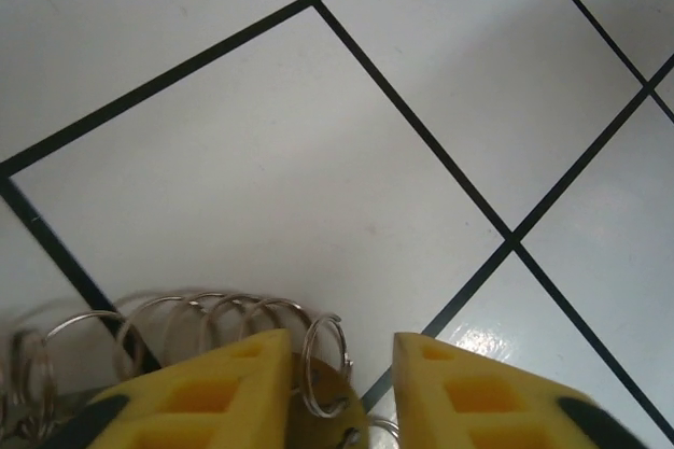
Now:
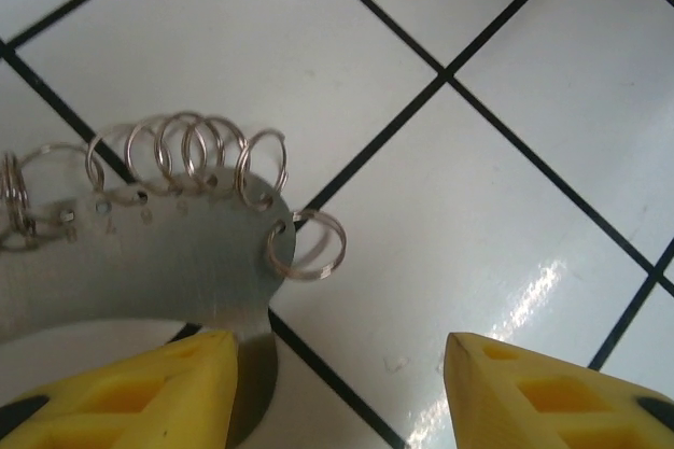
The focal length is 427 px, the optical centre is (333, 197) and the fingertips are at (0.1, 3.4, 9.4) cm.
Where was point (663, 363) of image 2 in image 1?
out of view
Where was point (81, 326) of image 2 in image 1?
out of view
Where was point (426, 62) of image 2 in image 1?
[493, 225]
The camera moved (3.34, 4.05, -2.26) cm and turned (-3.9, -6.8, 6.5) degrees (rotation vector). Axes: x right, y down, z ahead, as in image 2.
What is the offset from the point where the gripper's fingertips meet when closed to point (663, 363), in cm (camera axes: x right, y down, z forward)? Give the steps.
Match in image 1: out of view, so can't triangulate
Estimated depth ≈ 13.9 cm
Right of the camera ≈ 10.9 cm
Down from the camera ≈ 5.5 cm
Offset = (right, down, depth) - fingertips = (10.9, 5.5, 13.9) - (0.1, 3.4, 9.4) = (10.8, 2.1, 4.5) cm
Would the fingertips close on that exact spot? no
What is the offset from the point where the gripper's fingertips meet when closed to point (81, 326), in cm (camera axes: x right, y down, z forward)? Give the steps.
Match in image 1: out of view, so can't triangulate
Estimated depth ≈ 11.5 cm
Right of the camera = (x - centre x) · depth / focal length = (81 - 333) · 11.5 / 427 = -6.8 cm
Down from the camera = (y - centre y) · depth / focal length = (326 - 197) · 11.5 / 427 = 3.5 cm
Offset = (right, down, depth) - fingertips = (-6.8, 3.5, 11.5) - (0.1, 3.4, 9.4) = (-6.9, 0.1, 2.1) cm
Would the fingertips close on that exact spot? no
